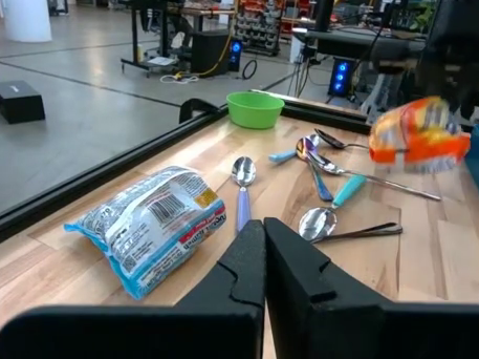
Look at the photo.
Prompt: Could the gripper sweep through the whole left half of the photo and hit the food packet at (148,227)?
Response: yes

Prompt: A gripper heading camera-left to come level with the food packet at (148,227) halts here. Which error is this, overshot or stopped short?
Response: stopped short

